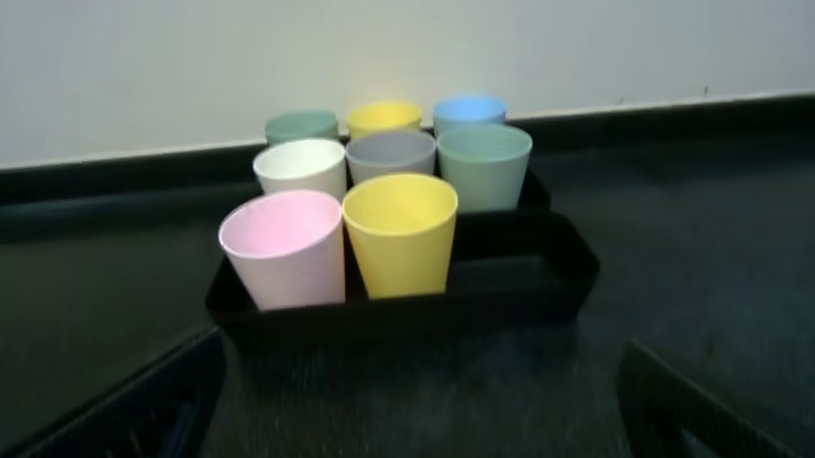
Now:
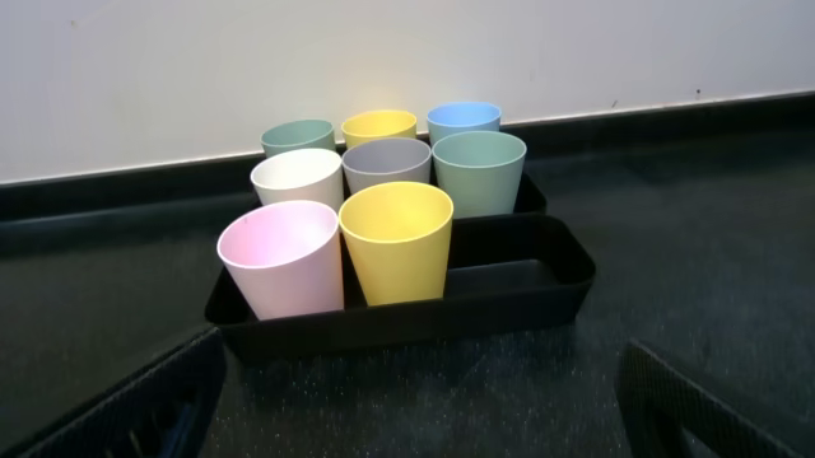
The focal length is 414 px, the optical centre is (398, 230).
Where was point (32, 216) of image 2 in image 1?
[32, 201]
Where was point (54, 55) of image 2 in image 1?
[55, 38]
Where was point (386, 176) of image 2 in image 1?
[390, 168]
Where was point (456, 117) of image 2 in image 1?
[461, 111]
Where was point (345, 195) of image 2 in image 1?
[348, 185]
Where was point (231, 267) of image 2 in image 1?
[232, 256]
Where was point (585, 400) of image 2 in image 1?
[586, 397]
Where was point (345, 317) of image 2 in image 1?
[346, 310]
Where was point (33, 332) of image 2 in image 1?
[33, 318]
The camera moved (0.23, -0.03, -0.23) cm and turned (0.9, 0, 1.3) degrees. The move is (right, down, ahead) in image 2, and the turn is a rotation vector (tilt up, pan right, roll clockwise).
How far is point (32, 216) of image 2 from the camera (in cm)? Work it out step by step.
In image 1: (32, 201)
Lens distortion: small
Corrected for the turn = (32, 201) rotated by (-0.9, 0, -1.3) degrees = (32, 216)
Shift in x = 32 - 32 = 0 px, too small to triangulate
Estimated depth: about 47.8 cm
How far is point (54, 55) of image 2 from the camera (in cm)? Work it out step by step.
In image 1: (55, 38)
Lens distortion: small
Corrected for the turn = (55, 38) rotated by (-0.9, 0, -1.3) degrees = (53, 54)
Shift in x = 53 - 54 = -1 px, too small to triangulate
Estimated depth: about 40.8 cm
